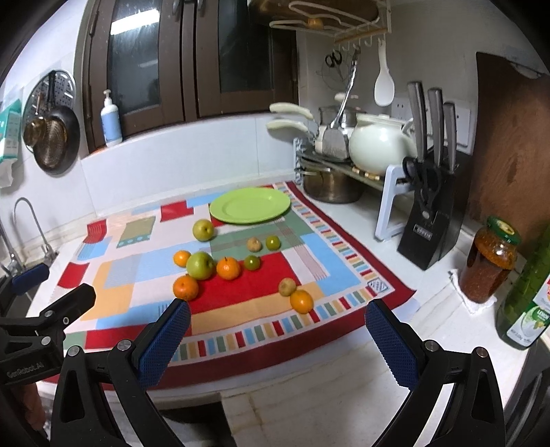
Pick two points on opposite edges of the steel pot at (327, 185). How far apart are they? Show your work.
Real span ≈ 19.3 cm
Edge pixels: (299, 174), (359, 198)
Span in pixels = √((359 - 299)² + (198 - 174)²) = 65 px
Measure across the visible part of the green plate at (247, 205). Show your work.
Real span ≈ 21.9 cm
Edge pixels: (210, 207), (289, 204)
Span in pixels = √((289 - 210)² + (207 - 204)²) = 79 px
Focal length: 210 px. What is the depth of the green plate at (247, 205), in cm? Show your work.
Depth = focal length × real span / span in pixels = 210 × 21.9 / 79 = 58.2 cm
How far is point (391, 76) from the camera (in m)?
0.415
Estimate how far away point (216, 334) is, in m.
0.260
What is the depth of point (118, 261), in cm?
39.2
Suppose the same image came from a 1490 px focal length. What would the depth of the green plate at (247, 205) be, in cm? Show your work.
Depth = focal length × real span / span in pixels = 1490 × 21.9 / 79 = 413.1 cm
